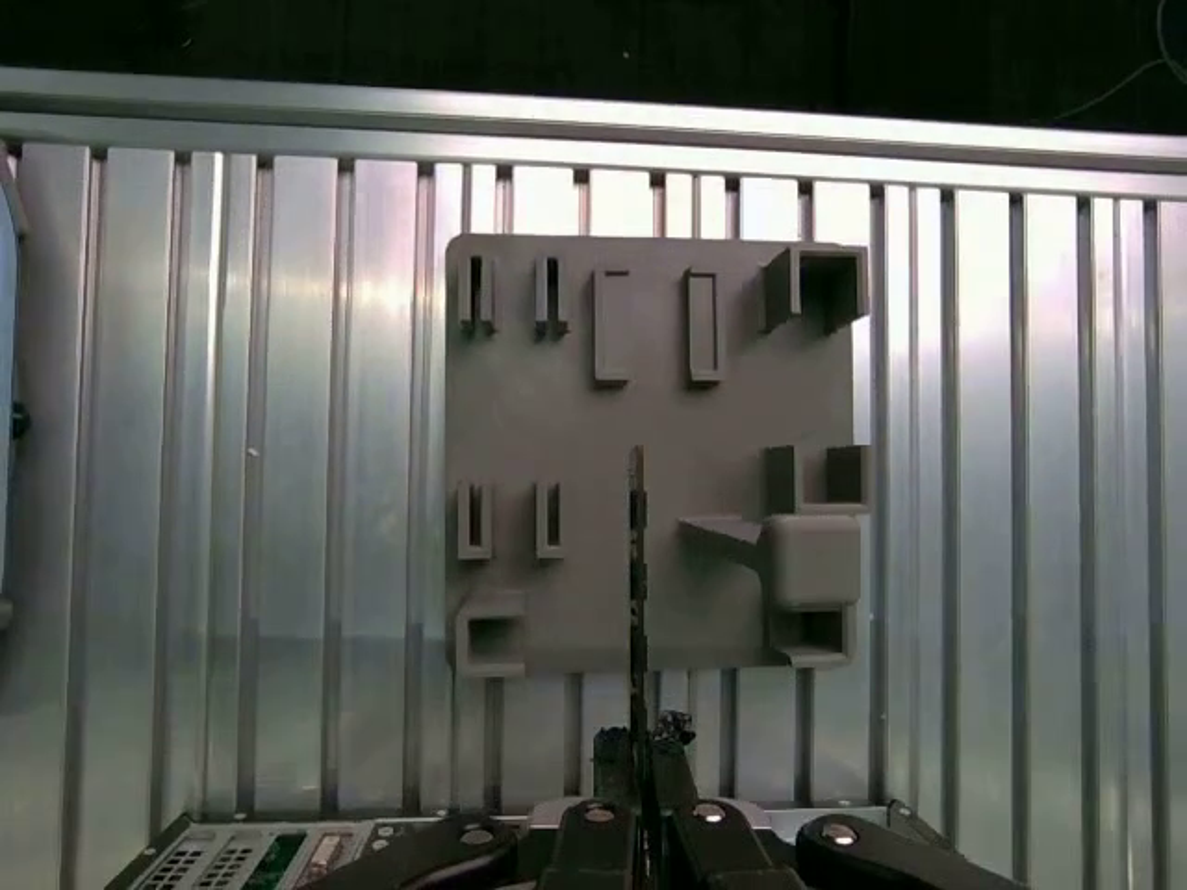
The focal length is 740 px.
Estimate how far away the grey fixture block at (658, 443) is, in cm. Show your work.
Physical size ~ 21.4 cm
Edges: (658, 240), (658, 668)
Size in pixels = 668 - 240 = 428 px
Depth = focal length * physical size / size in pixels = 740 * 21.4 / 428 = 37.0 cm
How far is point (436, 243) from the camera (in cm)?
36.7
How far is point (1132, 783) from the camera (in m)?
0.39
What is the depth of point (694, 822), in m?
0.11
